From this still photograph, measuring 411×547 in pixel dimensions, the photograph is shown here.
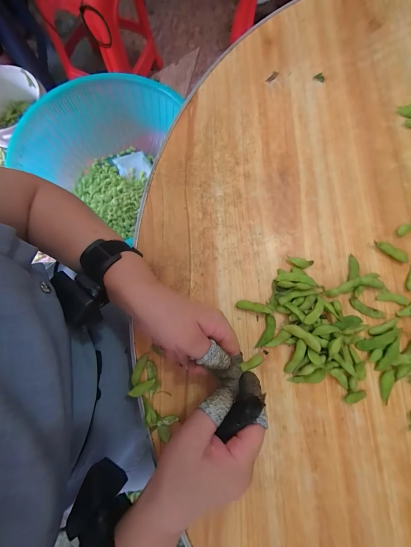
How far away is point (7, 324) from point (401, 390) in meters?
0.415

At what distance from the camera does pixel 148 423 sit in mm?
282

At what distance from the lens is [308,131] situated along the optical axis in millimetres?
371

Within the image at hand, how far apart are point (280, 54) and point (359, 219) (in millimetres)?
301

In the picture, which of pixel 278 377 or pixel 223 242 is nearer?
pixel 278 377

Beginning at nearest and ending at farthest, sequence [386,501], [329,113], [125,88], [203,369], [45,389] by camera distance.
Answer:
1. [45,389]
2. [203,369]
3. [386,501]
4. [329,113]
5. [125,88]

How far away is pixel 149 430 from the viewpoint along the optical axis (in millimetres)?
288

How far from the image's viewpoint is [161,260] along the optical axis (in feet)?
1.084

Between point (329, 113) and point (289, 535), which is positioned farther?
point (329, 113)

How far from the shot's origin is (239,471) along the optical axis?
19.4cm

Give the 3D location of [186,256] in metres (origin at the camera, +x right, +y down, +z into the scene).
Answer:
(-0.025, -0.023, 0.332)

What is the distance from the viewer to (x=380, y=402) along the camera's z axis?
29.4cm

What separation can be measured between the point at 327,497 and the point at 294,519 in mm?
44

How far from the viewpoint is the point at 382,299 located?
0.320 metres

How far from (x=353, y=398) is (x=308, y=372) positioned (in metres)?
0.063

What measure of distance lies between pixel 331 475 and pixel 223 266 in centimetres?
26.9

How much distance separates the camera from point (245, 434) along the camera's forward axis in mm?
209

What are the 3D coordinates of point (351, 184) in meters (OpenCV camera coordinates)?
(0.207, -0.126, 0.350)

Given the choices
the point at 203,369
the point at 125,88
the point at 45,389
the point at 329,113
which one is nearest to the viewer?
the point at 45,389

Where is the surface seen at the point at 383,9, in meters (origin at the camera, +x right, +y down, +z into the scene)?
(0.302, -0.449, 0.420)

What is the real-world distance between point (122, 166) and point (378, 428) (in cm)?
73.8

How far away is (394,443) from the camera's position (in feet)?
0.942

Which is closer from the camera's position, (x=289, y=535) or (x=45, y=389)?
(x=45, y=389)
